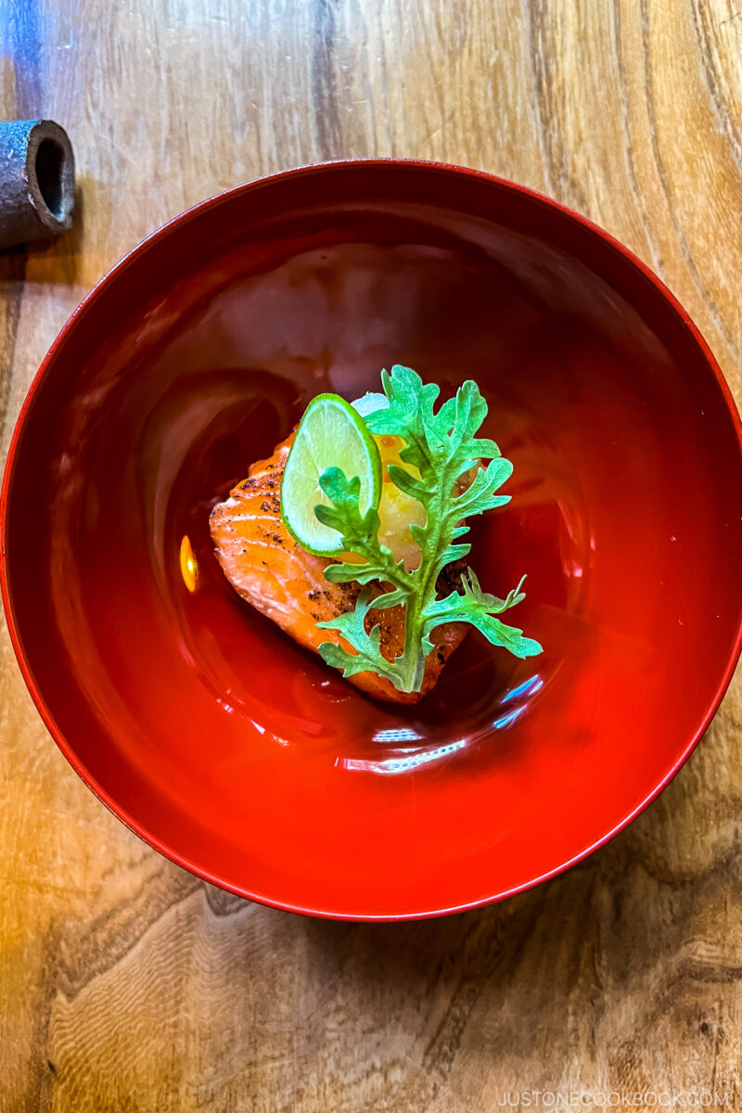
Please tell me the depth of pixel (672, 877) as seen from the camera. 25.9 centimeters
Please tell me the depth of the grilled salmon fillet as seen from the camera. 25.2 centimeters
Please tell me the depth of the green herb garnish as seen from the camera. 22.5 centimeters
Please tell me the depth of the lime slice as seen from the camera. 23.2 centimeters
